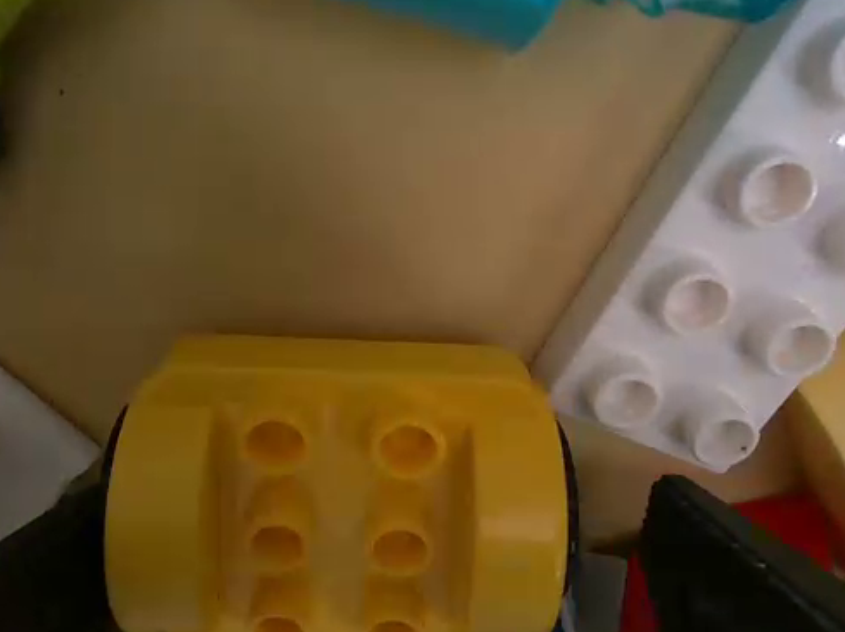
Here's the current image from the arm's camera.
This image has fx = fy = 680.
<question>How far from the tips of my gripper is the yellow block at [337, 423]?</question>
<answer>It's 0.023 m.</answer>
